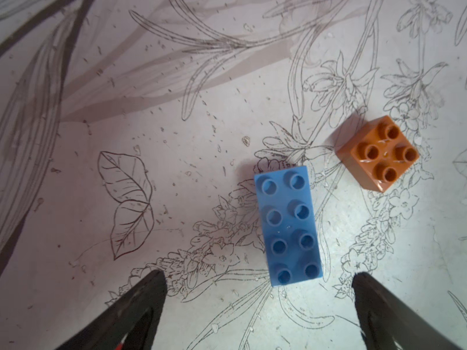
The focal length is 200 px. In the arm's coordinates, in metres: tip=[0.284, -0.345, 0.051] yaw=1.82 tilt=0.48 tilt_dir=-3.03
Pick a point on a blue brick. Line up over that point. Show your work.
Blue brick: at (282, 186)
Spot straight below the gripper: (257, 251)
Offset right in the image: about 0.014 m
Offset up in the image: about 0.042 m
Image right, in the arm's axes = (cos(yaw), sin(yaw)) = (cos(1.82), sin(1.82)) = (-0.247, 0.969)
Image up, in the arm's axes = (-sin(yaw), cos(yaw)) = (-0.969, -0.247)
Move = offset right * image right + offset up * image up = 0.014 * (-0.247, 0.969) + 0.042 * (-0.969, -0.247) = (-0.044, 0.003) m
Goal = tip + move = (0.284, -0.345) + (-0.044, 0.003) = (0.240, -0.342) m
Distance to move = sqrt((-0.044)^2 + 0.003^2) = 0.044 m
Lined up to begin with (within 0.02 m)? 0.044 >= 0.02, so no
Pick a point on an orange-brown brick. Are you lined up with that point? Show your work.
Orange-brown brick: at (378, 155)
Spot straight below the gripper: (257, 251)
Offset right in the image: about 0.070 m
Offset up in the image: about 0.059 m
Image right, in the arm's axes = (cos(yaw), sin(yaw)) = (cos(1.82), sin(1.82)) = (-0.247, 0.969)
Image up, in the arm's axes = (-sin(yaw), cos(yaw)) = (-0.969, -0.247)
Move = offset right * image right + offset up * image up = 0.070 * (-0.247, 0.969) + 0.059 * (-0.969, -0.247) = (-0.074, 0.053) m
Goal = tip + move = (0.284, -0.345) + (-0.074, 0.053) = (0.210, -0.292) m
Distance to move = sqrt((-0.074)^2 + 0.053^2) = 0.091 m
Lined up (within 0.02 m)? 0.091 >= 0.02, so no
